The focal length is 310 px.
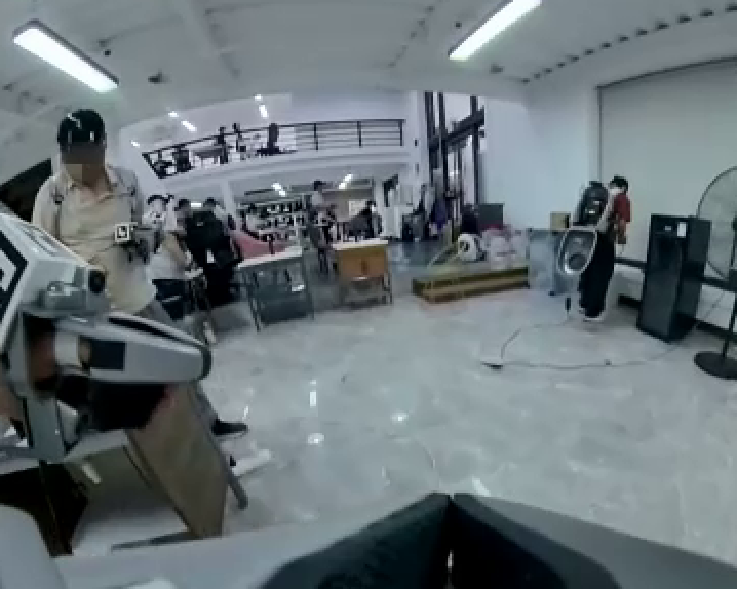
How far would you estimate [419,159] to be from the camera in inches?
336.09

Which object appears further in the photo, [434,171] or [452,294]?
[434,171]

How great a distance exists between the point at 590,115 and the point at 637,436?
12.365ft

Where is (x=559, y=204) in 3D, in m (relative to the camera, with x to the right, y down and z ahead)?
(2.539, -1.339, 3.663)

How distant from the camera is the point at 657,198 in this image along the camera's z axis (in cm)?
235.6

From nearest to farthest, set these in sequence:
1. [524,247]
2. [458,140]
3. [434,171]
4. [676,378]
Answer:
[676,378] < [524,247] < [458,140] < [434,171]

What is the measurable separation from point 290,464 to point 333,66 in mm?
4004

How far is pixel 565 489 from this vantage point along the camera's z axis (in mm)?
923

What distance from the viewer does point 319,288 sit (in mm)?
4079

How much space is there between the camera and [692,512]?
1.851 ft

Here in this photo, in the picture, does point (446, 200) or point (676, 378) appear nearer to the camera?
point (676, 378)

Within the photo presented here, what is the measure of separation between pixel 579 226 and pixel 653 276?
793mm

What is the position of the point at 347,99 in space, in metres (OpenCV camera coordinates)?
(-0.763, -5.349, 8.124)

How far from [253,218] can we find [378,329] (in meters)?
6.610

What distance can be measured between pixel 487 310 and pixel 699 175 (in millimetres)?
2659

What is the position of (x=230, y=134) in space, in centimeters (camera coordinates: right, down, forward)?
(-366.0, -412.3, 774.8)

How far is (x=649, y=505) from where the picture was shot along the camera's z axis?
0.687 metres

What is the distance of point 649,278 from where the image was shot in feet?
6.296

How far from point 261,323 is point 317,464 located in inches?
104.02

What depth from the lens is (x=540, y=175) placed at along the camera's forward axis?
3921 millimetres

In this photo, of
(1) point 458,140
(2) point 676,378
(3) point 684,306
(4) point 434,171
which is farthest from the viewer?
(4) point 434,171

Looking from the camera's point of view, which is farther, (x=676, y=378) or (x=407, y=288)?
(x=407, y=288)

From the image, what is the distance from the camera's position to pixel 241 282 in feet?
14.203
